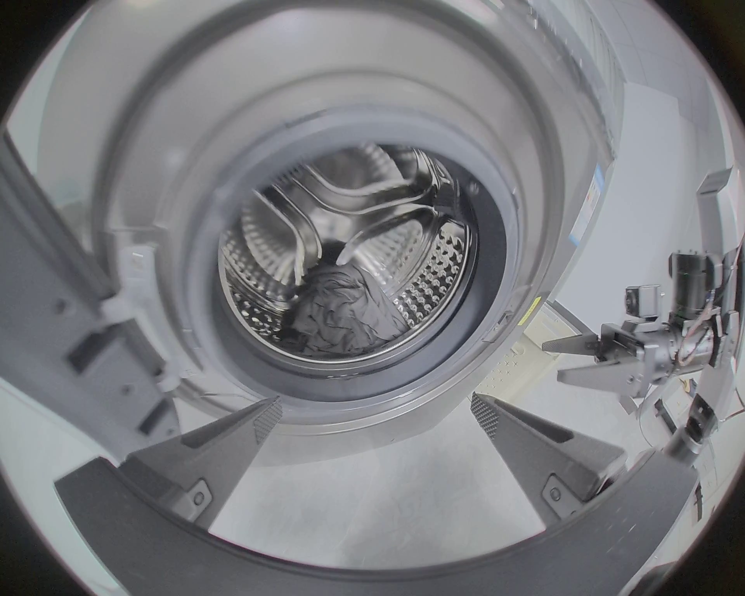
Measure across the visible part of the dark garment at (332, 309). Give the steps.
True size ~ 19.1 cm
Edge pixels: (294, 309), (398, 311)
Apparent size = sqrt((398 - 294)**2 + (311 - 309)**2) = 104 px
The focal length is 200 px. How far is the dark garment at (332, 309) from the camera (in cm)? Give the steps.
Distance from the camera = focal length * true size / apparent size = 200 * 19.1 / 104 = 36.7 cm
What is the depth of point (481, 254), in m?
0.208
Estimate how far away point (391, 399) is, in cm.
28.1
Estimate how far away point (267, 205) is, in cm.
32.7
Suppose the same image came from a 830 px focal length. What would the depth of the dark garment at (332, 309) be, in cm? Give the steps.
Distance from the camera = focal length * true size / apparent size = 830 * 19.1 / 104 = 152.4 cm
